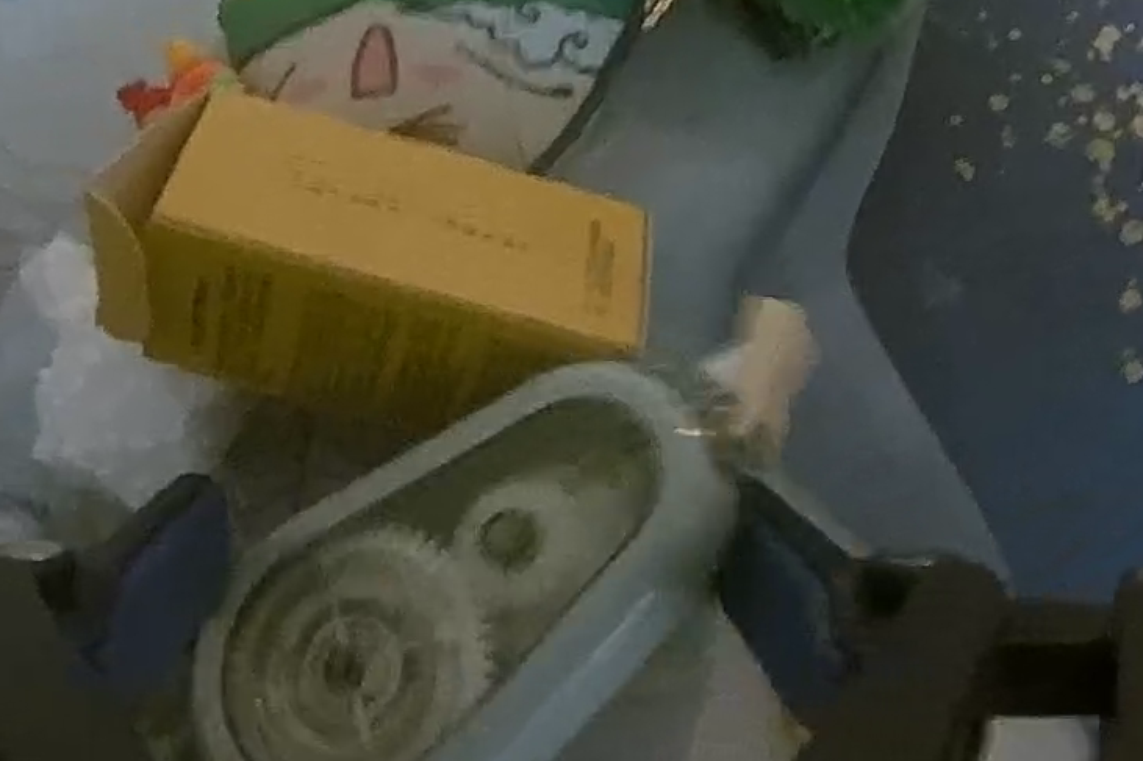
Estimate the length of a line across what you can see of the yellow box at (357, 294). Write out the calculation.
True size ≈ 4.2 cm
Endpoints: (323, 408), (405, 138)
Size in pixels = √((405 - 323)² + (408 - 138)²) = 282 px
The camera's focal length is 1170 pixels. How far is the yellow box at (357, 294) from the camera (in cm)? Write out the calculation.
Depth = focal length × true size / size in pixels = 1170 × 4.2 / 282 = 17.4 cm
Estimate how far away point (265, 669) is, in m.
0.132
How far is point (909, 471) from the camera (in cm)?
17.4
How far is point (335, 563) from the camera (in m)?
0.138
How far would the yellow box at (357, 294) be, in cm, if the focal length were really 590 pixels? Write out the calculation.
Depth = focal length × true size / size in pixels = 590 × 4.2 / 282 = 8.8 cm
